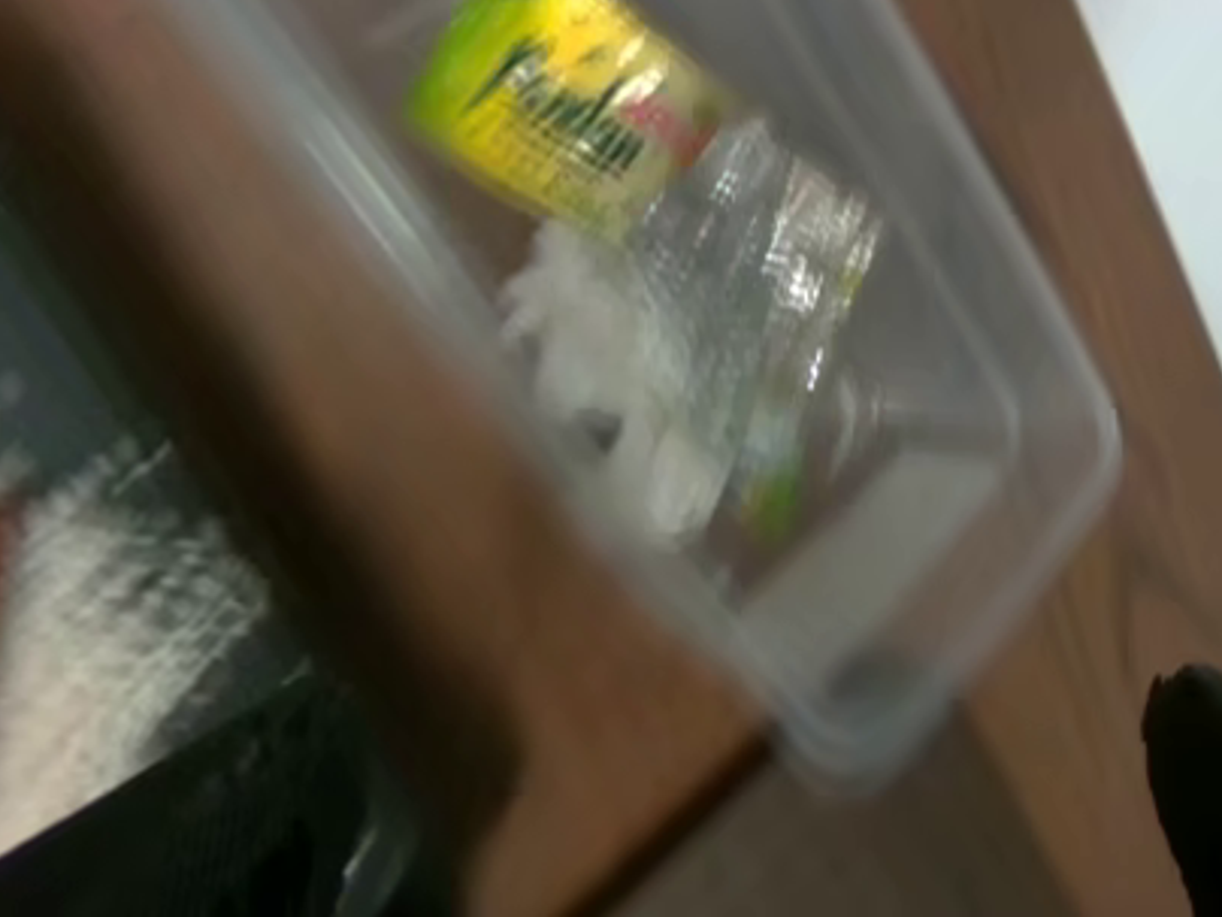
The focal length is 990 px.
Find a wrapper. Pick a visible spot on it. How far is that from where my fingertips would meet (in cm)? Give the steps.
Where the fingertips would meet: pixel (739, 722), depth ≈ 9.5 cm
Wrapper: pixel (567, 116), depth ≈ 24.8 cm
Ahead = object depth − fingertip depth = 24.8 − 9.5 = 15.3 cm
Right of the fingertips ≈ -4.5 cm
Down from the fingertips ≈ -9.9 cm
Distance = √(ahead² + right² + down²) = √(15.3² + (-4.5)² + (-9.9)²) = 18.8 cm
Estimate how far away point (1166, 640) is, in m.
0.450
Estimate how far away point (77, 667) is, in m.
0.240
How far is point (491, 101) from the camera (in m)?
0.241
